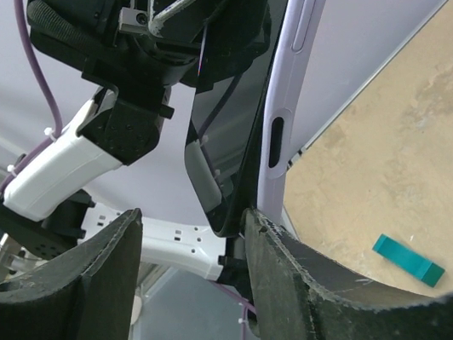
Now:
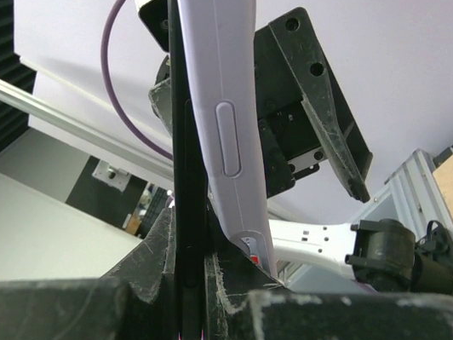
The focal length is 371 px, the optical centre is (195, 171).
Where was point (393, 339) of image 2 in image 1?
on the gripper
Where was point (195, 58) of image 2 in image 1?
moved
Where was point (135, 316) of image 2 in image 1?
on the gripper
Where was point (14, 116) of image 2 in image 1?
out of view
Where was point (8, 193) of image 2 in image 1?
out of view
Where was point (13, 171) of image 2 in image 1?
out of view
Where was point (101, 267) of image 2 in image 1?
out of view
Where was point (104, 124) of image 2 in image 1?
out of view
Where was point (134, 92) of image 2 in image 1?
out of view
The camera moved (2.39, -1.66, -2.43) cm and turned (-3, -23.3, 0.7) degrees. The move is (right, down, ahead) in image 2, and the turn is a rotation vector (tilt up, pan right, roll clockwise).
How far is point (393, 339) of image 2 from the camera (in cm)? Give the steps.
In image 1: it moves with the camera, so can't triangulate
Depth by eye ~ 3.1 cm
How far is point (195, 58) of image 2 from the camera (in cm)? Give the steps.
In image 1: it moved, so can't triangulate
Depth by eye ~ 7.5 cm
